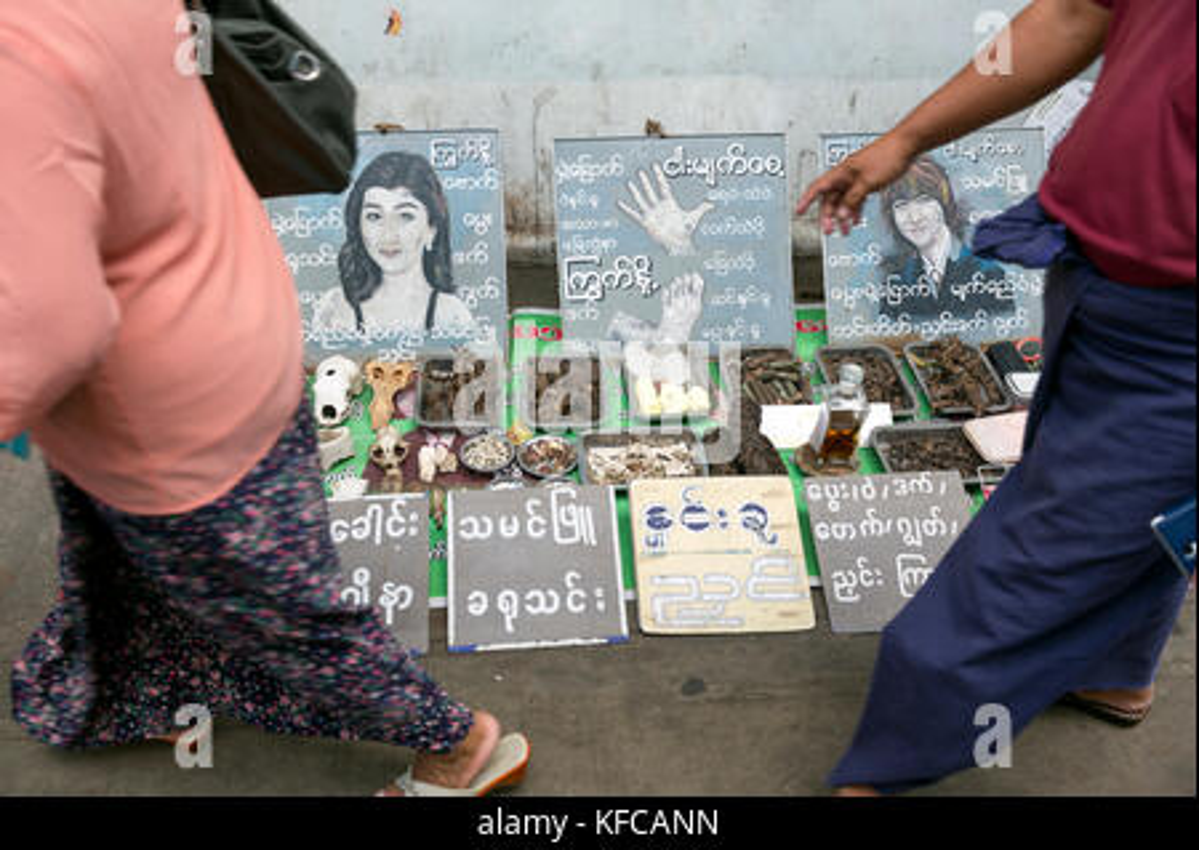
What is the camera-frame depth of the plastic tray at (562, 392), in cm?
334.0
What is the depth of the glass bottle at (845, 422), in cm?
306.6
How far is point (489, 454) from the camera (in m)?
3.204
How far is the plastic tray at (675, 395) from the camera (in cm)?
336.5
